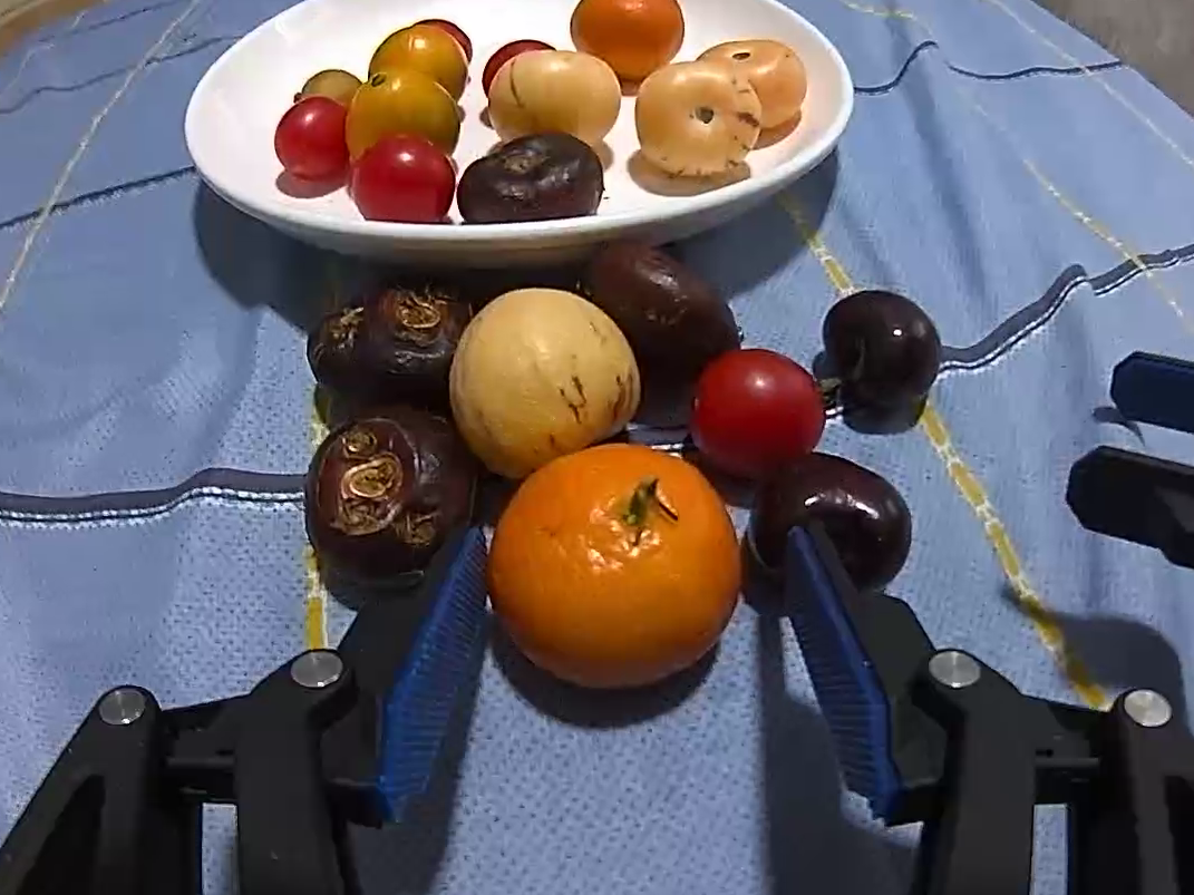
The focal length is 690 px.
Give me the width of the orange at <615, 562>, please. Use inches.
1.7
How far does the orange at <615, 562> lie from the point of view of this shot, in inches?
4.1
